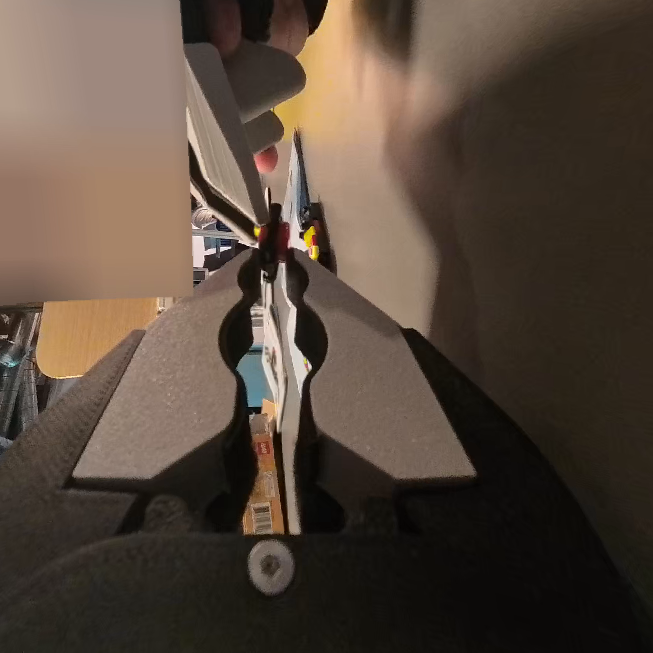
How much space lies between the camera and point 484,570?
0.06 metres

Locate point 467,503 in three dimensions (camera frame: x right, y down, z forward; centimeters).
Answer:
(2.0, 2.6, 6.7)

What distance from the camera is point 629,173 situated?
0.07 meters

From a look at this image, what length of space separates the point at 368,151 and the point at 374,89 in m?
0.02

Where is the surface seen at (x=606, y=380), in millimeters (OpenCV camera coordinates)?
(45, 8, 74)

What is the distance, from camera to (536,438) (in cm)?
9.0

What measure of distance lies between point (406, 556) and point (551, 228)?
6.4cm

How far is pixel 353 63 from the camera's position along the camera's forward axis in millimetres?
190

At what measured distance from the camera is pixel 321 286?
111mm

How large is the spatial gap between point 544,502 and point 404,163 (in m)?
0.11

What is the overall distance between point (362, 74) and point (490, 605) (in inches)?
7.68

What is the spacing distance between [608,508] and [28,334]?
3877mm

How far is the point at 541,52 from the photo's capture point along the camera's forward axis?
0.08 m

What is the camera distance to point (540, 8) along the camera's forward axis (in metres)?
0.08

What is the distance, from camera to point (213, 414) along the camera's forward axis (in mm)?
74

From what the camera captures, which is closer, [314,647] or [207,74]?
[314,647]

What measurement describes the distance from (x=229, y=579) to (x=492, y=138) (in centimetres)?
10.1

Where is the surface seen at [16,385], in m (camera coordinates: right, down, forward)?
(-2.695, 0.501, 3.184)

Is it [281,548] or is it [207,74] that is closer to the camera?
[281,548]

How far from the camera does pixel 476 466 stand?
0.237ft

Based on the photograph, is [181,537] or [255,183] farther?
[255,183]
